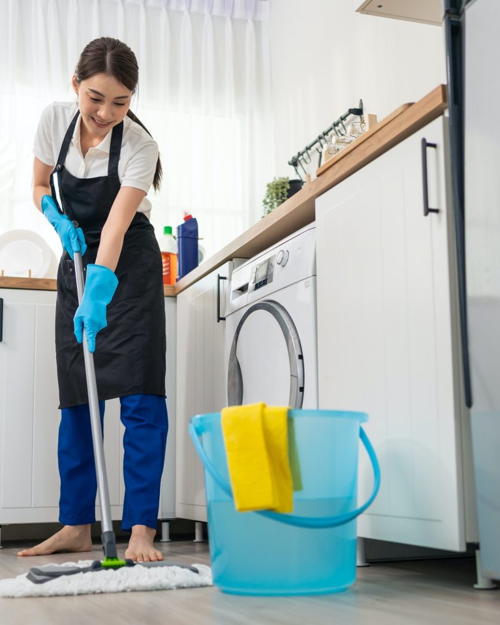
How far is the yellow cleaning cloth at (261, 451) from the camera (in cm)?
115.8
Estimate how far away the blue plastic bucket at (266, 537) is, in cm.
120.0
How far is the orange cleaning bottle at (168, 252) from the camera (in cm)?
300.4
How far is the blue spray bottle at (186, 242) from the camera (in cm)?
287.1
